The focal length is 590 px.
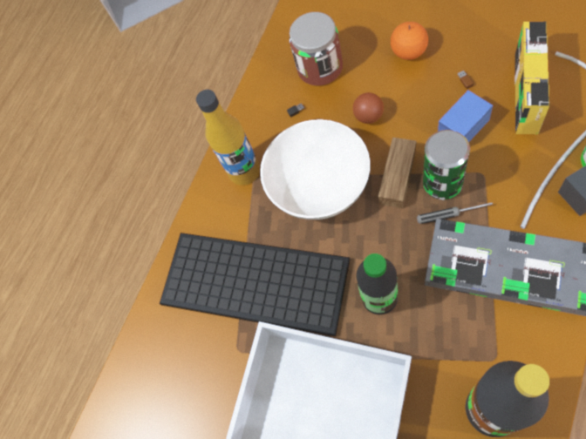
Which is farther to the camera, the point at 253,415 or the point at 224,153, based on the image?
the point at 224,153

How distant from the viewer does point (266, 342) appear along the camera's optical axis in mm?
940

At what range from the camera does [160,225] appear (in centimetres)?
207.4

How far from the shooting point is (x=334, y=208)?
1.005m

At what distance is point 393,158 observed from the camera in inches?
39.49

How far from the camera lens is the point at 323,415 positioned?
889mm

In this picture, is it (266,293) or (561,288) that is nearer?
(561,288)

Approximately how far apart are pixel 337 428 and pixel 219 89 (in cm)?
163.5

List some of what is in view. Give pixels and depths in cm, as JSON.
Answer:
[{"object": "bowl", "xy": [315, 169], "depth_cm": 105.3}, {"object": "block", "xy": [397, 172], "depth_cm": 99.2}, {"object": "screwdriver", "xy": [443, 213], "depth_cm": 96.7}]

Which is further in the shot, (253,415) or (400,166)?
(400,166)

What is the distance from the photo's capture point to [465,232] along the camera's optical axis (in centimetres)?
93.7

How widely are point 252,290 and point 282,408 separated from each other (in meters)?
0.191

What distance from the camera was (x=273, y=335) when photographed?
0.950m

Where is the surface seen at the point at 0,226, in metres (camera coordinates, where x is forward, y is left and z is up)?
(2.188, 1.077, -0.024)

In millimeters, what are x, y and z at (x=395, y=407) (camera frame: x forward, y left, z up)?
(876, -151, -277)

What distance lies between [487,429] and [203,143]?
1.614 m

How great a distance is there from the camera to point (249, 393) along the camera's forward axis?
2.948 feet

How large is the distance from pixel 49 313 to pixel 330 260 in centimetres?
139.5
